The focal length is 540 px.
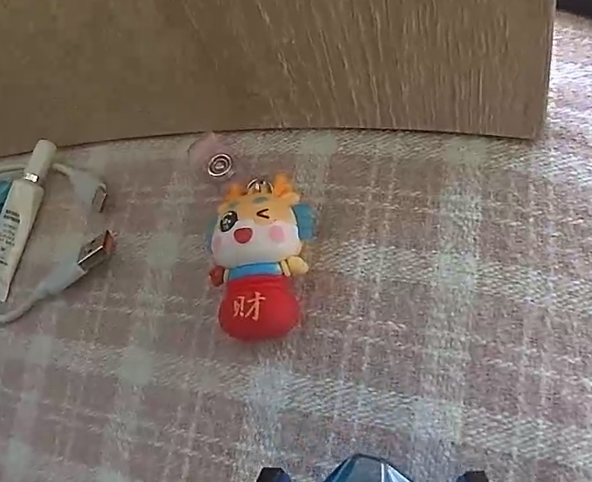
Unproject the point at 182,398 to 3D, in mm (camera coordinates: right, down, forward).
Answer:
(-34, 45, 151)

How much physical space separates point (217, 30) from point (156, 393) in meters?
0.109

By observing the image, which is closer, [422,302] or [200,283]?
[422,302]

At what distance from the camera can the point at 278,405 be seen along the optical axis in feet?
0.463

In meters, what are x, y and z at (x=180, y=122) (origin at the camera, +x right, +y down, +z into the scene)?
(-0.042, -0.043, 0.188)

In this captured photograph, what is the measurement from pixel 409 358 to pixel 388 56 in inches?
3.26

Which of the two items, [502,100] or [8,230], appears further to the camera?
[8,230]

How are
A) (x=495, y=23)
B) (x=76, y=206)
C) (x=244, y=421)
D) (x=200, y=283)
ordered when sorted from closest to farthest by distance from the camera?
(x=495, y=23) < (x=244, y=421) < (x=200, y=283) < (x=76, y=206)

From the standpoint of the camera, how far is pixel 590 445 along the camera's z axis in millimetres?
109

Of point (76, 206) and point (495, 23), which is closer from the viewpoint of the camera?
point (495, 23)

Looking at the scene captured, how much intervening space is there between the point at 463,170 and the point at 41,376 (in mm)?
158

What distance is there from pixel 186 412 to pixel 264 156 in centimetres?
8.6

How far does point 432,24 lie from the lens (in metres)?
0.128

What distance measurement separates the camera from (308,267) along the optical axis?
0.507ft

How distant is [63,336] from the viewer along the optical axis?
177mm

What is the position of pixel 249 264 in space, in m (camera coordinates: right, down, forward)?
(-0.013, 0.006, 0.146)

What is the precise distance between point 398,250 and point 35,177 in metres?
0.154

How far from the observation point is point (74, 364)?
0.171 metres

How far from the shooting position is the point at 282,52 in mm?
151

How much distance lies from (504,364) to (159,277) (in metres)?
0.110

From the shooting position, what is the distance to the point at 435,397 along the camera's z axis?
0.420ft

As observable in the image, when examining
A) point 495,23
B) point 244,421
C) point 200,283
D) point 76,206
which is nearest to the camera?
point 495,23

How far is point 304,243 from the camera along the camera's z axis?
0.519ft
